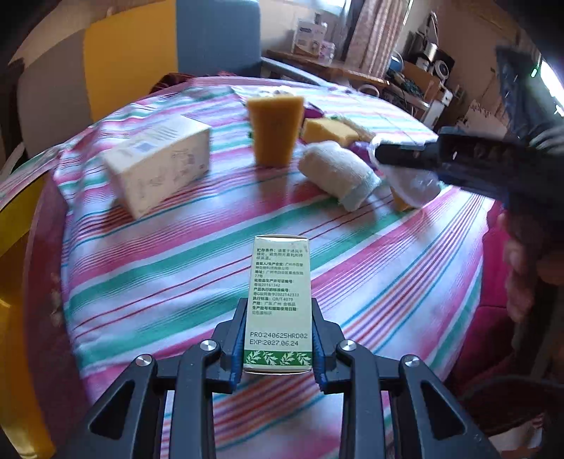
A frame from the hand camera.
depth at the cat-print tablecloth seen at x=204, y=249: Not in view.
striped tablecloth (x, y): x=159, y=268
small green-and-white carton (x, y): x=279, y=300
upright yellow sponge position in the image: x=275, y=131
